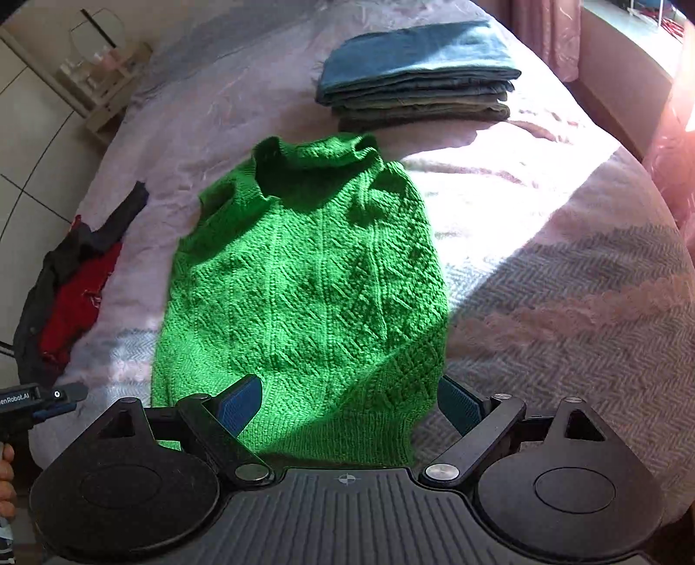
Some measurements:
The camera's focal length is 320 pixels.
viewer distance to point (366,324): 13.8 inches
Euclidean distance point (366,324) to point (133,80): 85.0 inches
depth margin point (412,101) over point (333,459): 6.2 inches
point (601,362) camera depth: 9.3 inches
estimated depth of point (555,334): 10.5 inches
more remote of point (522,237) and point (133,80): Point (133,80)
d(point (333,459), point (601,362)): 10.8 inches
